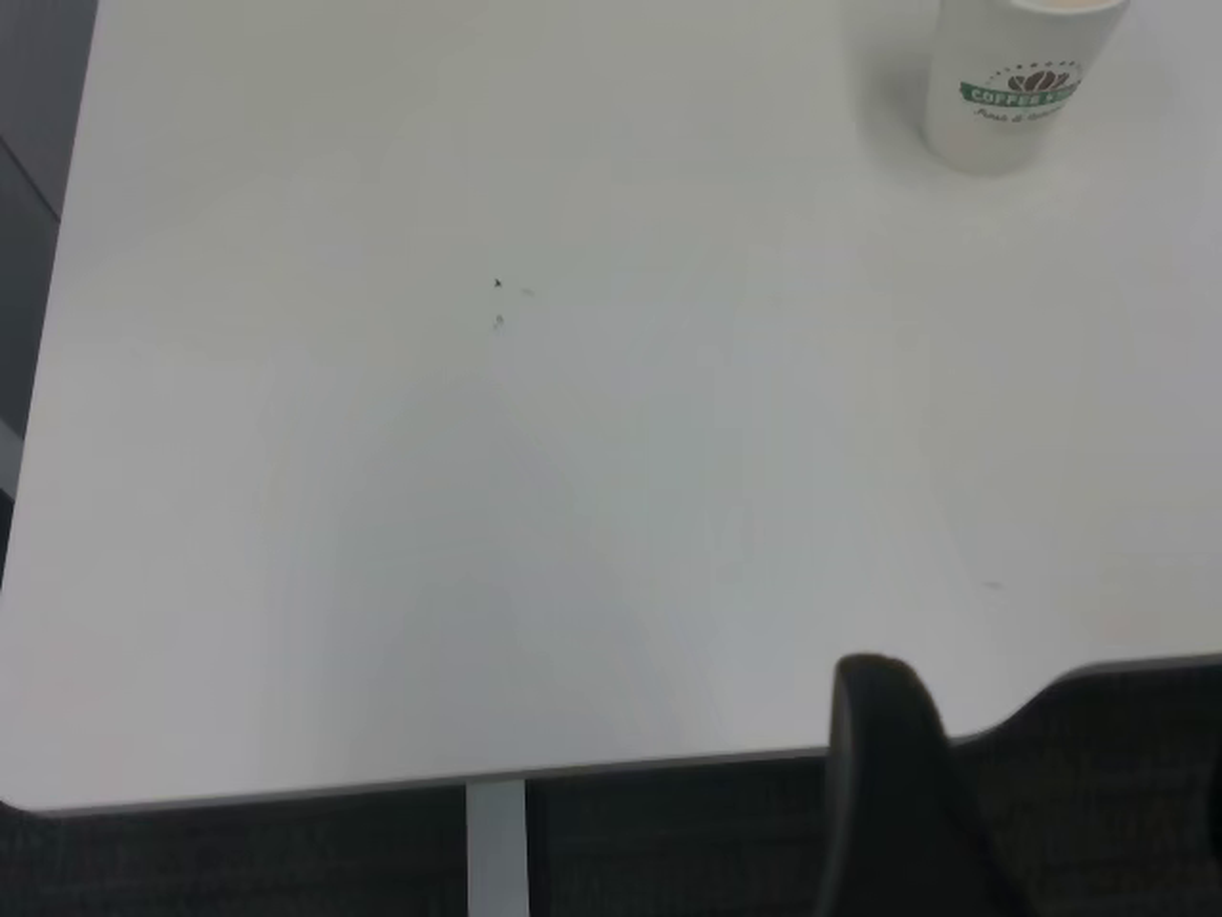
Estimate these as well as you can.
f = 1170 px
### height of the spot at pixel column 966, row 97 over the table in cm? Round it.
Relative to the table, the height of the spot at pixel column 966, row 97 is 5 cm.

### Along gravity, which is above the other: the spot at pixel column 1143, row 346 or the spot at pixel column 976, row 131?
The one that's higher is the spot at pixel column 976, row 131.

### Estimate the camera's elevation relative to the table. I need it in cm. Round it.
The camera is 47 cm above the table.

